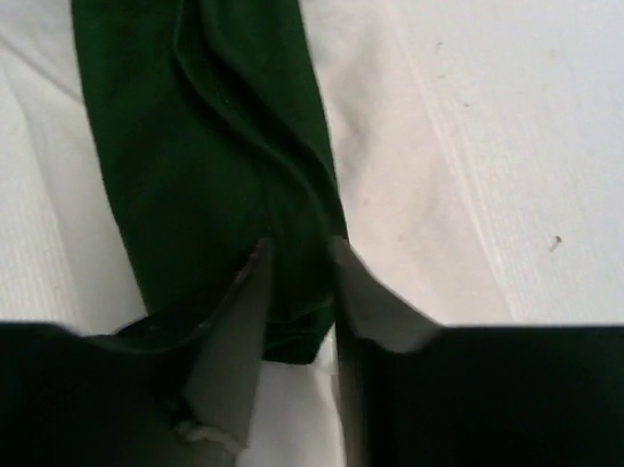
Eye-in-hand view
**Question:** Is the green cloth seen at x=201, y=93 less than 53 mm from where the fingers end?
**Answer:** no

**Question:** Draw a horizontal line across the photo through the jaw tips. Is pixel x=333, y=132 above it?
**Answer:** yes

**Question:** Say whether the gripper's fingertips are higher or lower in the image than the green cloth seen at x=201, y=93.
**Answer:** lower

